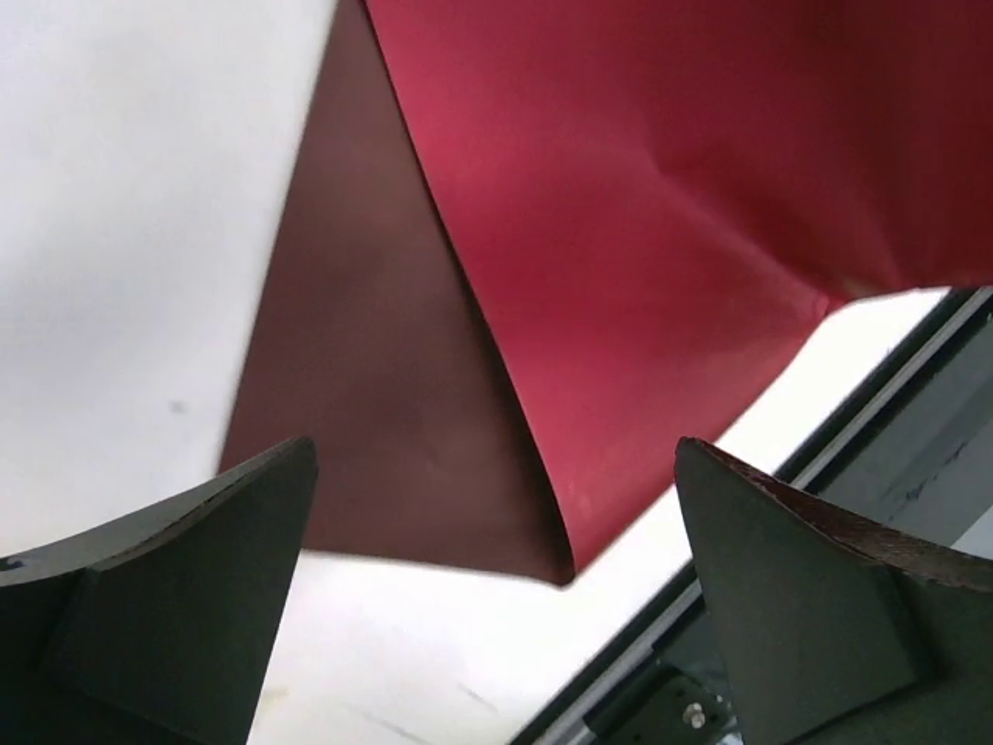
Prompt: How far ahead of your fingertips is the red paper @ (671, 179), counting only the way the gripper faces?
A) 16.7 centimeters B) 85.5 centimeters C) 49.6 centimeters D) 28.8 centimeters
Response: A) 16.7 centimeters

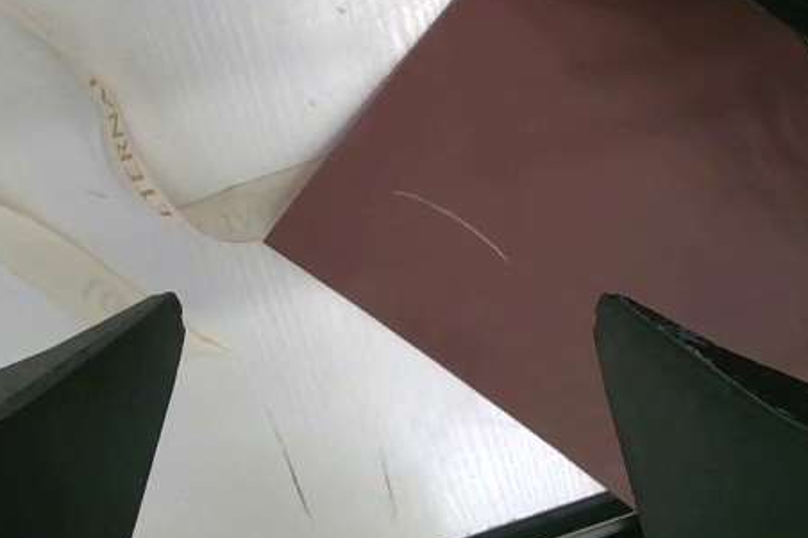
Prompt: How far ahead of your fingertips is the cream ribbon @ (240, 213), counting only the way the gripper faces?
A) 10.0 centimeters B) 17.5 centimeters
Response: A) 10.0 centimeters

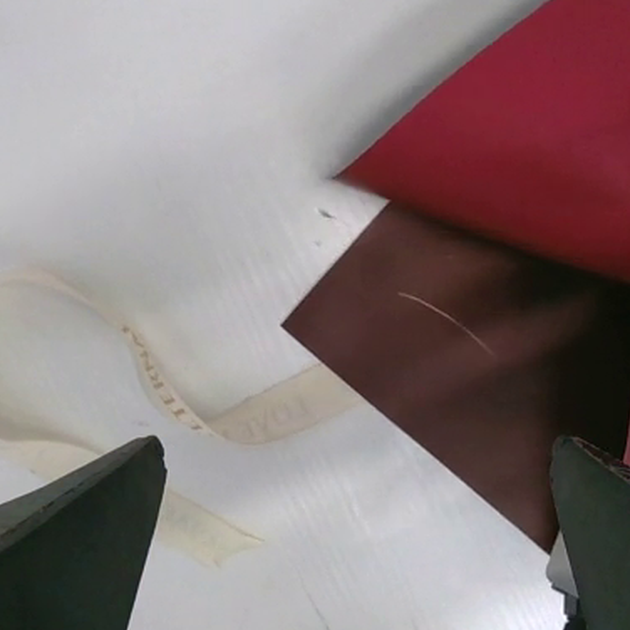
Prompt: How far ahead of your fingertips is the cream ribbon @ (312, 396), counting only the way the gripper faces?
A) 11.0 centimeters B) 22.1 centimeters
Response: A) 11.0 centimeters

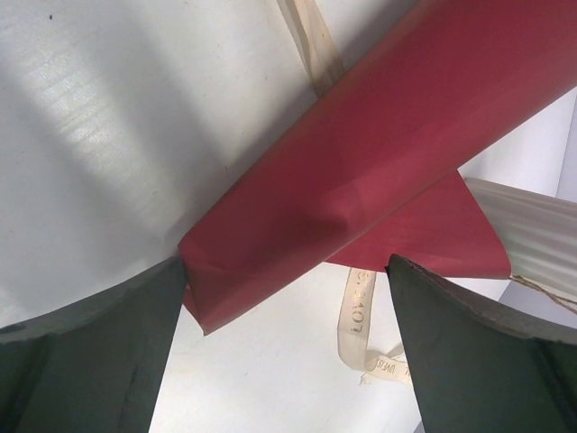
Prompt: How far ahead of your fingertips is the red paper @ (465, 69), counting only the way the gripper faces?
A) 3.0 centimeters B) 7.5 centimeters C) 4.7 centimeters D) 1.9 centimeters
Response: B) 7.5 centimeters

